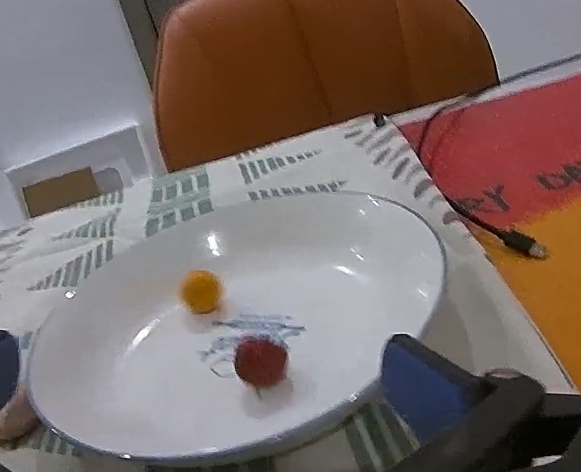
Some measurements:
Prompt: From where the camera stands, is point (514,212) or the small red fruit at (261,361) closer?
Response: small red fruit at (261,361)

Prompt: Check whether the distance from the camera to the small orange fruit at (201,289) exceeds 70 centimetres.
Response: no

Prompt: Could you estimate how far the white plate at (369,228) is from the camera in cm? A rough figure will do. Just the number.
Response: 32

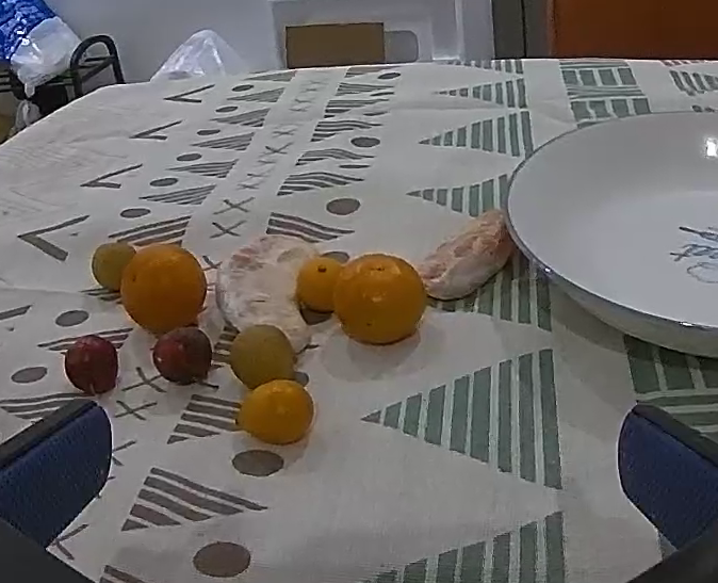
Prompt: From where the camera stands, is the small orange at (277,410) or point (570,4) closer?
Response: small orange at (277,410)

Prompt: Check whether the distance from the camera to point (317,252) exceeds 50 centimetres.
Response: no

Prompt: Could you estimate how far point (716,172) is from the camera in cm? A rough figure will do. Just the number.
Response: 40

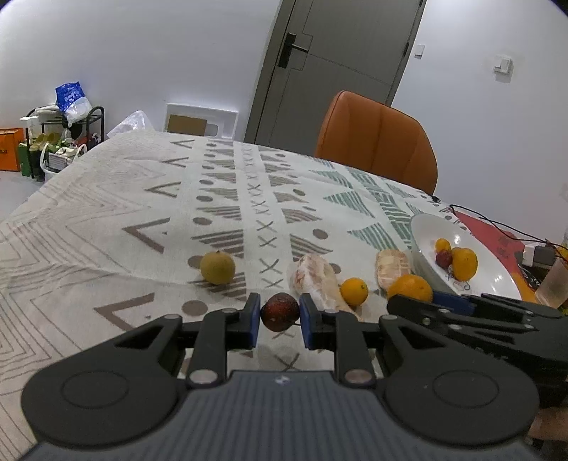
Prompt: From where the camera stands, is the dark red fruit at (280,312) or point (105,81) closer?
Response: dark red fruit at (280,312)

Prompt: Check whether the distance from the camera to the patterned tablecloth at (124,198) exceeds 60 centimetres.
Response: no

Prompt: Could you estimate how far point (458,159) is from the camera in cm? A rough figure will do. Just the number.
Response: 100

